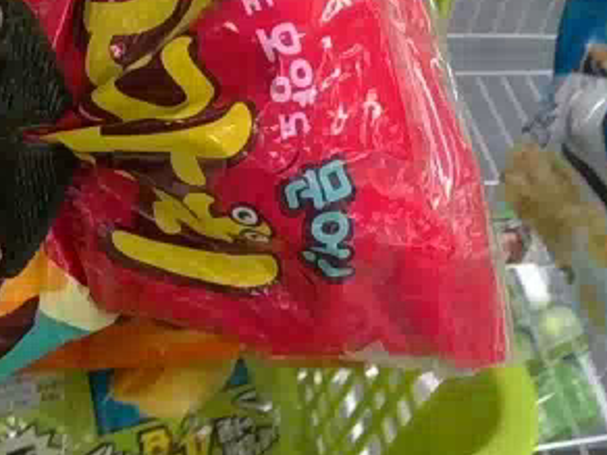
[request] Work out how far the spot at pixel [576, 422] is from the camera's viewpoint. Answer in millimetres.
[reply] I'd estimate 758 mm.
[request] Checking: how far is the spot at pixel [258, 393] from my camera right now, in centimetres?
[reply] I'd estimate 40 cm.
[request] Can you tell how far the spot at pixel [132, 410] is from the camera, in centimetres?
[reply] Around 39 cm.
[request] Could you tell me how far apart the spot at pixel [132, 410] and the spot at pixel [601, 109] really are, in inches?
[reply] Close to 13 in.
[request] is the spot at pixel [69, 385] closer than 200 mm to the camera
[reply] no
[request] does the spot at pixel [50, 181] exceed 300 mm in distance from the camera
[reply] no
